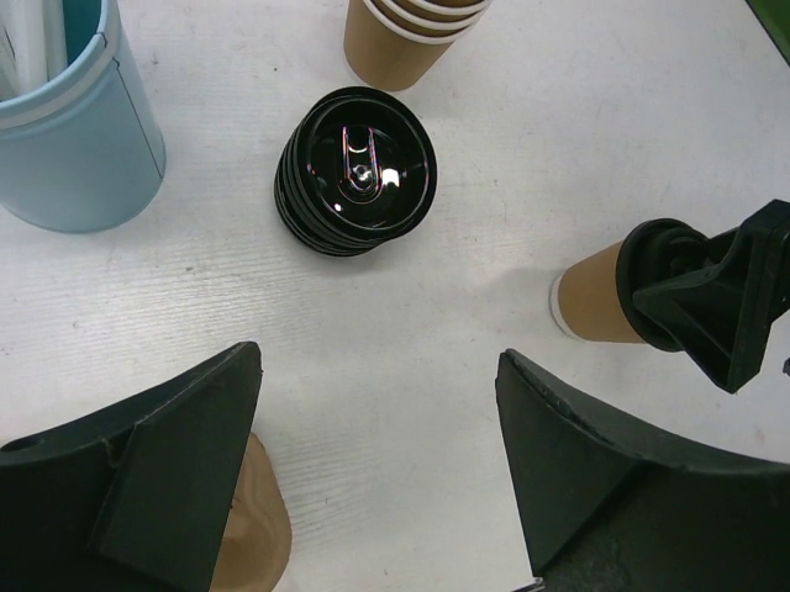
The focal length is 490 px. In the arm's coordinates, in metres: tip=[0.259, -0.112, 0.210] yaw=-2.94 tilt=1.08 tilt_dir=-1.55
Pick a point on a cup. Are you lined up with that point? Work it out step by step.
Cup: at (80, 138)
Going straight down, the gripper lands at: (299, 370)
Offset right in the picture ≈ -0.110 m
Offset up in the picture ≈ 0.094 m
Picture right, in the arm's axes = (cos(yaw), sin(yaw)) = (cos(-2.94), sin(-2.94)) = (-0.980, -0.200)
Picture up, in the arm's axes = (-sin(yaw), cos(yaw)) = (0.200, -0.980)
Move = offset right · picture right + offset up · picture up = -0.110 · (-0.980, -0.200) + 0.094 · (0.200, -0.980) = (0.127, -0.070) m
Target = tip + move = (0.259, -0.112) + (0.127, -0.070) = (0.386, -0.182) m
Distance to move = √(0.127² + (-0.070)²) = 0.145 m
Lined up (within 0.02 m)? 0.145 ≥ 0.02, so no
